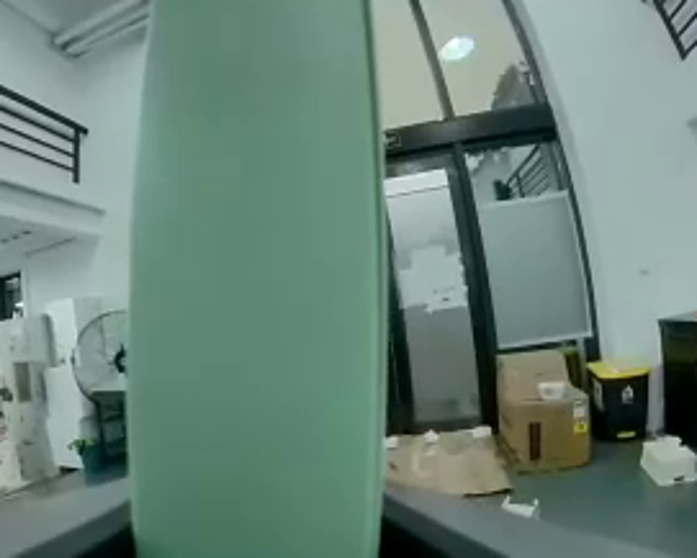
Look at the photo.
which one closer to camera, the green folder at 253,312 or the spot at pixel 441,114?
Answer:
the green folder at 253,312
What's the distance from my viewpoint to the spot at pixel 641,358?
Answer:
about 2.63 m
am i right that the spot at pixel 11,245 is further from camera than the spot at pixel 109,379
Answer yes or no.
Answer:
yes
How far is it from the green folder at 253,312 over to the spot at pixel 11,245?
Answer:
about 5.11 m
Quick sanity check: the spot at pixel 574,351 more than 2 m out from the camera? Answer yes or no.
Answer:
yes
Now find how far the spot at pixel 32,47 is from the spot at pixel 574,351.
Answer:
about 5.83 m
distance from camera to the spot at pixel 430,453?
Answer:
about 2.70 m
Checking: how far is the spot at pixel 32,47 from my camera right now?
Answer:
about 2.82 m
